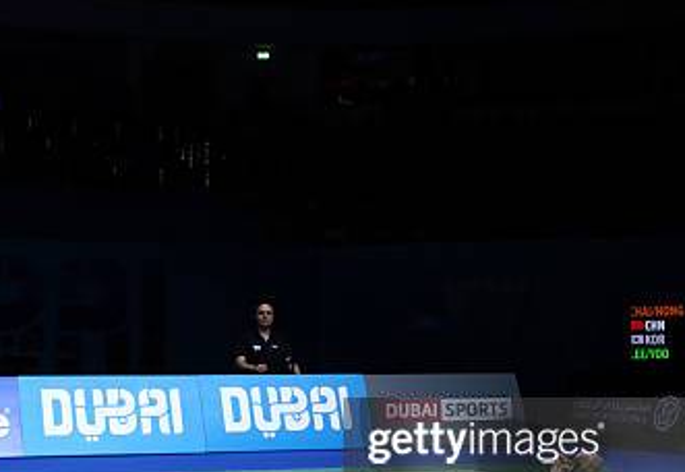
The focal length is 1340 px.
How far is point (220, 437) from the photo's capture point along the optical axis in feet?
56.8

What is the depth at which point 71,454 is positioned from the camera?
1635 cm

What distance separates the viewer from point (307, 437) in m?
17.9

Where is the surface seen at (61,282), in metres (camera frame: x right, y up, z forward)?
(-5.94, -0.97, 28.06)

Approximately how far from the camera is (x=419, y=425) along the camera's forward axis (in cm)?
1803

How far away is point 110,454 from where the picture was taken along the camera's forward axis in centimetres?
1654

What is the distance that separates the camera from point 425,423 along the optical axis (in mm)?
18103

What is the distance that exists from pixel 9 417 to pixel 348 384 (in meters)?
4.71

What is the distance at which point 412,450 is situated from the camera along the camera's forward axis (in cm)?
1782

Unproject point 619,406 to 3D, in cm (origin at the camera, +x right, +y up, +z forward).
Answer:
(375, -232, 1849)

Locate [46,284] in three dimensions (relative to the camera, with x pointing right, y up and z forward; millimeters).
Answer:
(-6209, -1011, 27864)

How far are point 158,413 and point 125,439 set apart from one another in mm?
609

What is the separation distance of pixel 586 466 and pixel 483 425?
965 cm

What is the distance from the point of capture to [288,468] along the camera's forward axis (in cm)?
1678

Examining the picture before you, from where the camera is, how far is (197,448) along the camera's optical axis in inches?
675
